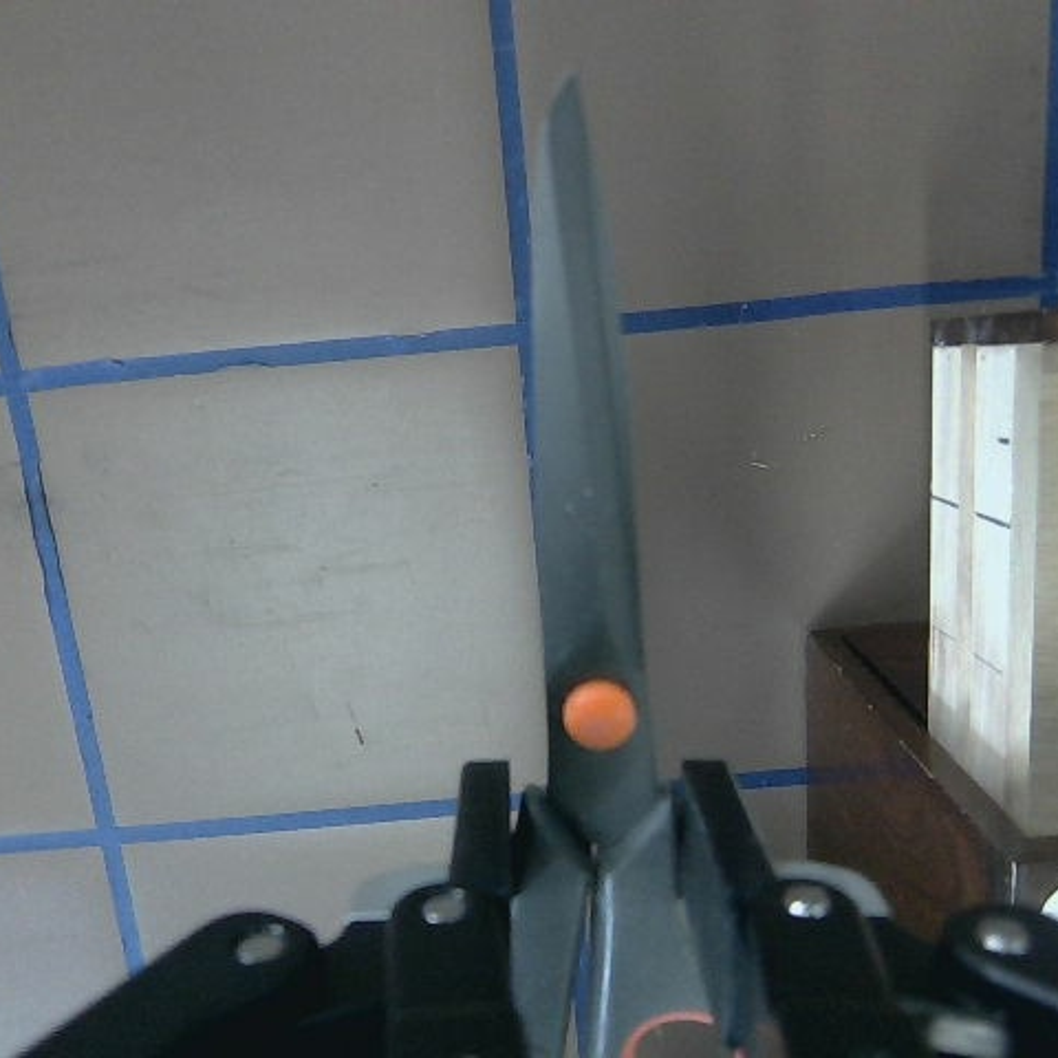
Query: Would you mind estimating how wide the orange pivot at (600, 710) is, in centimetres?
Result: 1
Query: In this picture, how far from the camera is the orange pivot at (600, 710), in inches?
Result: 6
